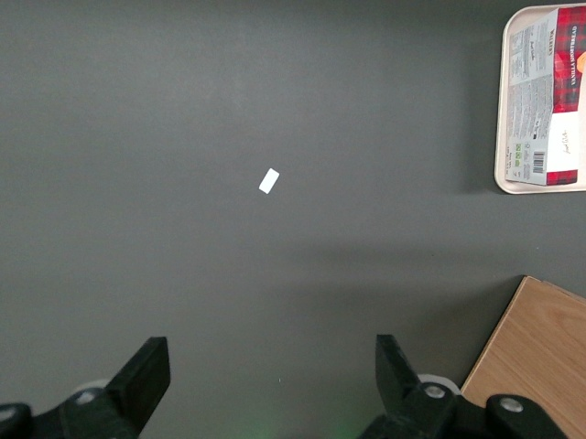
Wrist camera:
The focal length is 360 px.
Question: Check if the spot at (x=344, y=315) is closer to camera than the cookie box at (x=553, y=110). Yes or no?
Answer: no

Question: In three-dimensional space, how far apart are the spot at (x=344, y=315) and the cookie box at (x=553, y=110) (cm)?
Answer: About 41.5cm.

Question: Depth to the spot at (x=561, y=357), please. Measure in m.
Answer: Somewhere near 0.467m.

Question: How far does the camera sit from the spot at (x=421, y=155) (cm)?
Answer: Maybe 55.0cm.

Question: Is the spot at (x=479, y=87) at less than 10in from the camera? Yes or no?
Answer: no

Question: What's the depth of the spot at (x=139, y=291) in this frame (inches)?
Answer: The spot at (x=139, y=291) sits about 23.7in away.

